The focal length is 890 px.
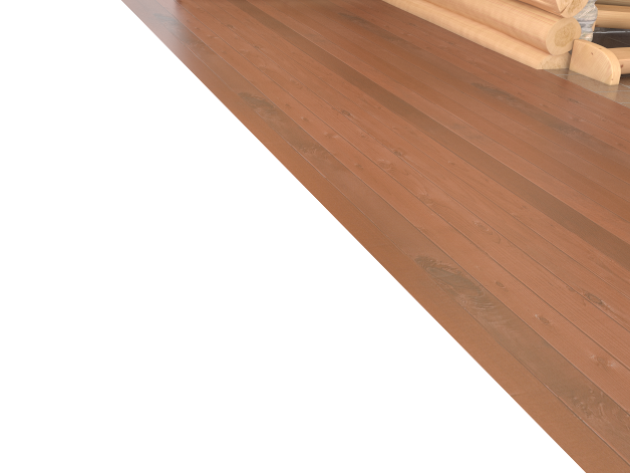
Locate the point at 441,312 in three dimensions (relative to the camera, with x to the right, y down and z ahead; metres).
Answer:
(0.52, 0.31, 3.65)

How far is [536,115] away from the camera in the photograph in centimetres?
631

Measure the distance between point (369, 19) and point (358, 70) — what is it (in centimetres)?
212

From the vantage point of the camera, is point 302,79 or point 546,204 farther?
point 302,79

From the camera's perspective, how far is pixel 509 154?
5.51 metres

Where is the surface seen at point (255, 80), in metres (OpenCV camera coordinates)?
(-0.44, -1.16, 6.60)

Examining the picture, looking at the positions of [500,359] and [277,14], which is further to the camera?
[277,14]

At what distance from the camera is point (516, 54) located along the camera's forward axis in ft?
25.7

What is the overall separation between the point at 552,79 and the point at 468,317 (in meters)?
4.24

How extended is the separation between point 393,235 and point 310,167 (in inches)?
37.1

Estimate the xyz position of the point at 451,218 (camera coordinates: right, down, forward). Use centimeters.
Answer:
(70, -9, 454)

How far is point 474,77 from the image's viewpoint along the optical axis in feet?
23.5

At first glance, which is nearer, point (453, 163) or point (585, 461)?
point (585, 461)

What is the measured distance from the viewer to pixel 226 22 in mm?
8359

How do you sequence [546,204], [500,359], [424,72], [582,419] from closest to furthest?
[582,419] < [500,359] < [546,204] < [424,72]

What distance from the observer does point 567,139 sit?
5.87m

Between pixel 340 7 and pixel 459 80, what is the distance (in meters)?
2.86

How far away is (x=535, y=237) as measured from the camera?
4.39 metres

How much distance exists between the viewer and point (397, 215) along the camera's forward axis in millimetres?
4522

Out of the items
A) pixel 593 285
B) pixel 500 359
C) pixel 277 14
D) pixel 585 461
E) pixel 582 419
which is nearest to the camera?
pixel 585 461

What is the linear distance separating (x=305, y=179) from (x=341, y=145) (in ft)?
2.11

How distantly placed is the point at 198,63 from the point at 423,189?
2773mm

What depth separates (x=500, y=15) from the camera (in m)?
8.07
